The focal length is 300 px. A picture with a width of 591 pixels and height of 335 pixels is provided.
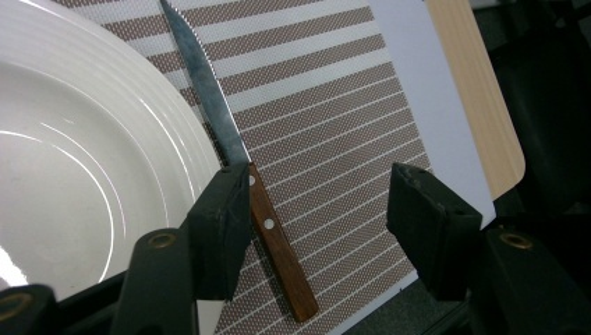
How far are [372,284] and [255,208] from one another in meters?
0.103

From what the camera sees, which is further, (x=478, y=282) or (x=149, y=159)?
(x=149, y=159)

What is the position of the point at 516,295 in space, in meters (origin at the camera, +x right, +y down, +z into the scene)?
(0.038, 0.022, 0.052)

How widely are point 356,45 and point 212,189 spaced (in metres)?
0.185

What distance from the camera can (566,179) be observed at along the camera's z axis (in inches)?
27.66

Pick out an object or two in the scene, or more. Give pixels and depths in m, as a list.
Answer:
- wooden-handled steel knife [269,233]: 0.175 m
- white round plate [84,152]: 0.143 m

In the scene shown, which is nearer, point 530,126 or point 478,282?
point 478,282

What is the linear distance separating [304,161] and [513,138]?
0.844 feet

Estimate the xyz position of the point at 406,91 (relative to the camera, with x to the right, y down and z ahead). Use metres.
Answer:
(0.088, -0.060, 0.239)

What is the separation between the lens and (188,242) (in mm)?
67

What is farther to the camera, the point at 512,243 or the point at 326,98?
the point at 326,98

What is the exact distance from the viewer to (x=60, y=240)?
5.51 inches

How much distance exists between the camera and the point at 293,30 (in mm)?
207

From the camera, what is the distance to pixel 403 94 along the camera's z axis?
0.238 meters

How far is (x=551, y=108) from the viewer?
2.301 ft

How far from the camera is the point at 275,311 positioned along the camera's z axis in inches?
7.21

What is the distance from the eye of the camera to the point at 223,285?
73 millimetres

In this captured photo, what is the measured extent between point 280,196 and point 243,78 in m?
0.077
